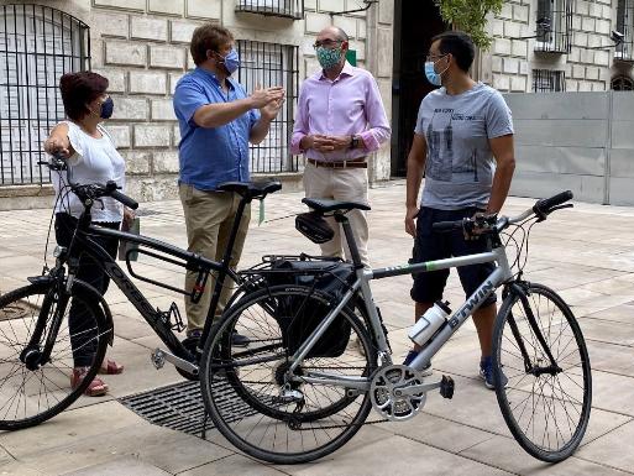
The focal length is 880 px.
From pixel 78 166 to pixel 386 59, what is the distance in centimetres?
1433

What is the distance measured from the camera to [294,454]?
369cm

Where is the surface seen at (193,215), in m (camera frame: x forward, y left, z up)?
(5.07, 0.72, 0.13)

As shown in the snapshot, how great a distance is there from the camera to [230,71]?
5035 millimetres

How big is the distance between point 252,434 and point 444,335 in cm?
97

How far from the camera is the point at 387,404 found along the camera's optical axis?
3729 millimetres

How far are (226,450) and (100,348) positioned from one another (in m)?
0.88

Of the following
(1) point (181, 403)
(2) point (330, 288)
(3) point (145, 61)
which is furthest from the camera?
(3) point (145, 61)

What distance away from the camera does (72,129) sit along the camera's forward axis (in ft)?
14.8

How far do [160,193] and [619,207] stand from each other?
770cm

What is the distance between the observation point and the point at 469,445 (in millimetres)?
3968

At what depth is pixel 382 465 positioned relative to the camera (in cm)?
372

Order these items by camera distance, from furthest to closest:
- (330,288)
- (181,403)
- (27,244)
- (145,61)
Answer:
(145,61) > (27,244) > (181,403) > (330,288)

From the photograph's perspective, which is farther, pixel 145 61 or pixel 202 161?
pixel 145 61

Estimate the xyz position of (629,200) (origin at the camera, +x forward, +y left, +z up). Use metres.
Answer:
(14.74, -5.22, 0.62)

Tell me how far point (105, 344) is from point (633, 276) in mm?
5815

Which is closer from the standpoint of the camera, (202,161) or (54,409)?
(54,409)

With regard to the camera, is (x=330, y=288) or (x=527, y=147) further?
(x=527, y=147)

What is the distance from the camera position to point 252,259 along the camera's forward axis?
9068 mm

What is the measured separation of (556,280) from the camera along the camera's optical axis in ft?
26.7

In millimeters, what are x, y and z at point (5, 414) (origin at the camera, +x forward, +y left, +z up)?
(4220, 1508, -856)

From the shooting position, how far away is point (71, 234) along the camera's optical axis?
14.2 ft

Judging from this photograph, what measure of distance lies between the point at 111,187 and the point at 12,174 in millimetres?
9688
